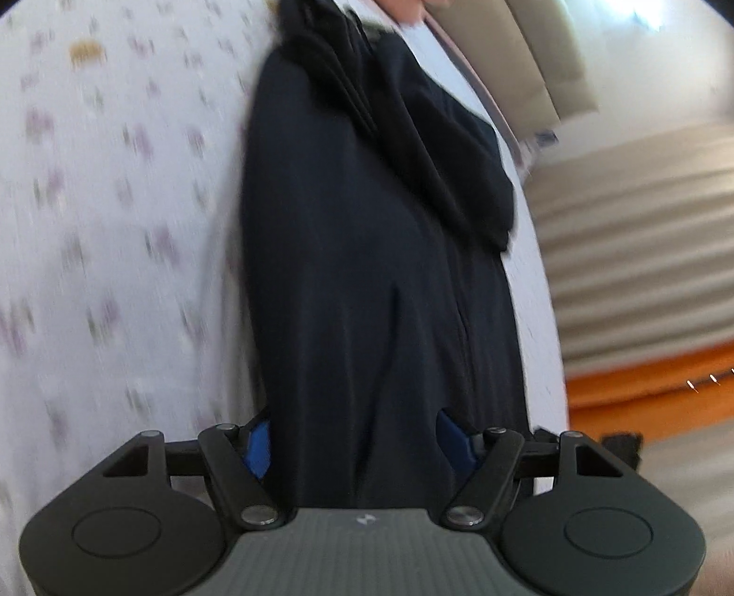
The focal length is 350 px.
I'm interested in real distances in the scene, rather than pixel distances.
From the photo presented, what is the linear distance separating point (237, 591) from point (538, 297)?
1092 mm

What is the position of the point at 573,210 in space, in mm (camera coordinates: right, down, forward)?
(1233, -555, 1807)

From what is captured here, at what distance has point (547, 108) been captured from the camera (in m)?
1.405

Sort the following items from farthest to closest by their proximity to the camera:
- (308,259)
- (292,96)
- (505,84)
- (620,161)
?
(620,161)
(505,84)
(292,96)
(308,259)

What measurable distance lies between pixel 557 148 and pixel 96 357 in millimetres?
2515

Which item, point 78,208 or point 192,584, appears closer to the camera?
point 192,584

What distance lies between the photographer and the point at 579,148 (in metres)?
1.887

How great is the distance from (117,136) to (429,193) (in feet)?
0.836

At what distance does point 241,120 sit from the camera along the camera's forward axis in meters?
0.179

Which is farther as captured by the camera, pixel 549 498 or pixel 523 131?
pixel 523 131

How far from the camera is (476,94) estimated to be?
1.262m

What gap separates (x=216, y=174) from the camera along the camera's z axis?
155mm

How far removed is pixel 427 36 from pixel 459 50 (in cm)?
30.0

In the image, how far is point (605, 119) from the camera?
1.596 meters

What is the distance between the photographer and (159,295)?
0.118 meters

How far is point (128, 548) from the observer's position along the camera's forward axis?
0.126 feet

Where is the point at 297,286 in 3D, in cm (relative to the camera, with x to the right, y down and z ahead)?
(-3.2, -0.6, 15.9)

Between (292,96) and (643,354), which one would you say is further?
(643,354)

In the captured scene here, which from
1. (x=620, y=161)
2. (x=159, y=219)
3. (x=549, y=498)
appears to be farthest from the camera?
(x=620, y=161)

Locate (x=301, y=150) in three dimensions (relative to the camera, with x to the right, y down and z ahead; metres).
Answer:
(-0.039, -0.091, 0.199)

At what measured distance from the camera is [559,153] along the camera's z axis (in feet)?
6.486

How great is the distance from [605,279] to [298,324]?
1.922 meters

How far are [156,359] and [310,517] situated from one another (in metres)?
0.089
